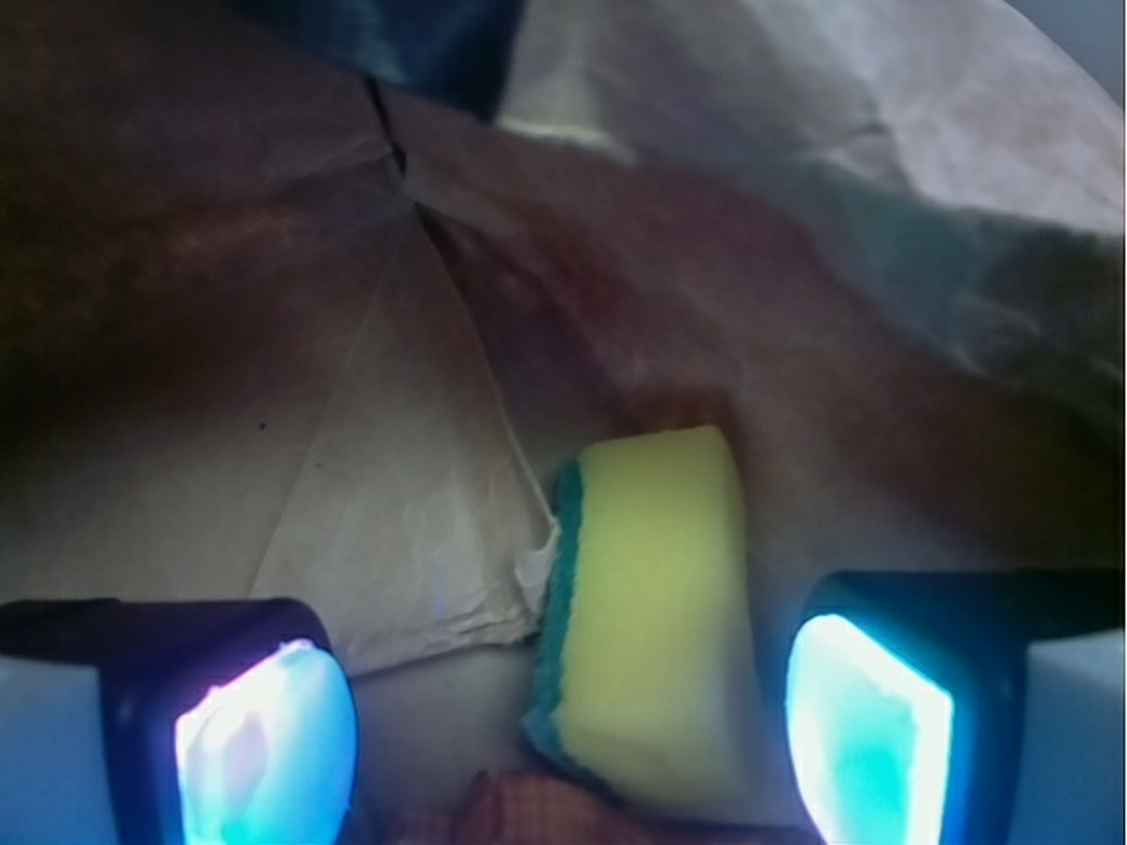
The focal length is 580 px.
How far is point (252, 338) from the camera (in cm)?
12.2
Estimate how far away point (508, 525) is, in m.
0.11
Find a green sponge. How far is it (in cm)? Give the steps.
Position in the image: (645, 608)
Edges: (631, 802), (656, 433)
Span in the image = √((656 - 631)² + (802 - 433)²) = 370 px
Physical span ≈ 5.8 cm
Depth = focal length × physical span / span in the image = 580 × 5.8 / 370 = 9.1 cm
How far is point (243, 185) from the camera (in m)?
0.11
